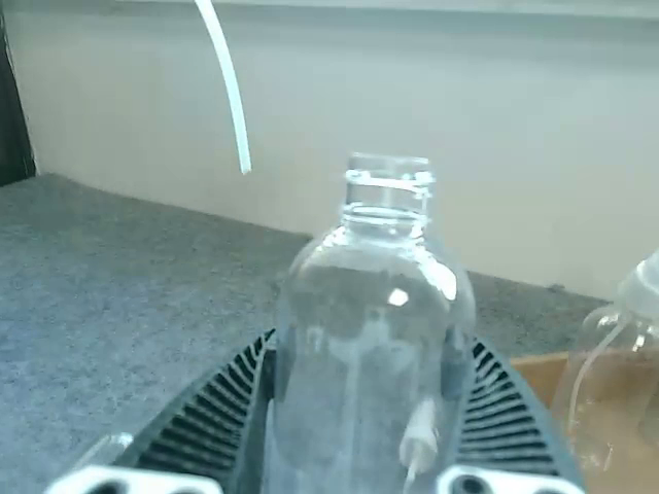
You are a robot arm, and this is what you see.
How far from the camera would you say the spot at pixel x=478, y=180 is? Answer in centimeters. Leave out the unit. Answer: 44.5
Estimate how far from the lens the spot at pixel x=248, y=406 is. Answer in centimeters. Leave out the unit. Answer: 9.6
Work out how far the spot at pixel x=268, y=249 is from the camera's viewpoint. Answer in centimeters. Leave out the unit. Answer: 50.8
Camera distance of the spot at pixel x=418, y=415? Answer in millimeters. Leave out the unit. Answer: 102
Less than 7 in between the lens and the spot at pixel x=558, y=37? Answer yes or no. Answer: No.
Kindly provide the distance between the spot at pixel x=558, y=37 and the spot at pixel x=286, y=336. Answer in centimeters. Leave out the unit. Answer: 37.7
